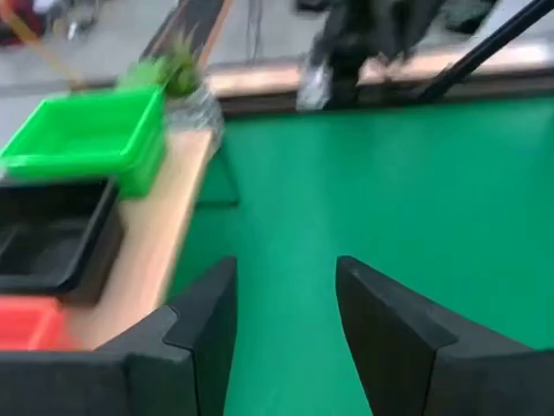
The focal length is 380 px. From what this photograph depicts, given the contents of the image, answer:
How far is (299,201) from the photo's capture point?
22.03 inches

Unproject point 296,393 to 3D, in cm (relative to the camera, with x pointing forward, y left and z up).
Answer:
(38.7, -1.9, -19.2)

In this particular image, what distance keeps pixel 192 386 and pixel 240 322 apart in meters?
0.402

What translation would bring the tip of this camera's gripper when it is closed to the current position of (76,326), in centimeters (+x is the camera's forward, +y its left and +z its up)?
(19.4, 17.3, -8.0)

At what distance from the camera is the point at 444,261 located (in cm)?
46.4

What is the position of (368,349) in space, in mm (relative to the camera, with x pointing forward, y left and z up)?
(84, -20, -31)

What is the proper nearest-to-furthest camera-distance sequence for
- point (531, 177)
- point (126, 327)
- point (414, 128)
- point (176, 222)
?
1. point (126, 327)
2. point (176, 222)
3. point (531, 177)
4. point (414, 128)

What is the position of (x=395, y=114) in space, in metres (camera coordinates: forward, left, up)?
(0.657, -0.202, 0.159)

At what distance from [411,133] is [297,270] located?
0.312 meters

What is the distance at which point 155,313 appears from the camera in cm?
7.0

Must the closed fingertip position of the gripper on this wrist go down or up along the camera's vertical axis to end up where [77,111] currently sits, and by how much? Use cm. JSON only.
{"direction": "up", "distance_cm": 13.2}

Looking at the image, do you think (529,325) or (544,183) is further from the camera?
(544,183)

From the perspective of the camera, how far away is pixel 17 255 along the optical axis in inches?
13.50

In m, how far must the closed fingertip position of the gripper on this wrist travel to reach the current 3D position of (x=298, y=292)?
0.363

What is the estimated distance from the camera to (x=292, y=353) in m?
0.415

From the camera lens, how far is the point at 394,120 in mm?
648

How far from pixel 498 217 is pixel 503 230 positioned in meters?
0.021

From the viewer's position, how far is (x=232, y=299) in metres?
0.092

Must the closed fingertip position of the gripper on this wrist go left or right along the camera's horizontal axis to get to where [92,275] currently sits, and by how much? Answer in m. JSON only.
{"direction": "left", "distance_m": 0.151}

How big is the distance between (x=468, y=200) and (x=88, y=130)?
0.499 metres

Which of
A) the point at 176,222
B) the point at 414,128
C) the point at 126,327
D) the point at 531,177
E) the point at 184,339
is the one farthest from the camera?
the point at 414,128

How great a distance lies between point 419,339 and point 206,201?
541 millimetres

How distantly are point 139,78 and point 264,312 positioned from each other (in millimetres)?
392

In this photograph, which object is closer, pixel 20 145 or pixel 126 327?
pixel 126 327

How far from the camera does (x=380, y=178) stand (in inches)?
22.31

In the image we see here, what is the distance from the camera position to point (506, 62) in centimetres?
70.0

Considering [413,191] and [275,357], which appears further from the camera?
[413,191]
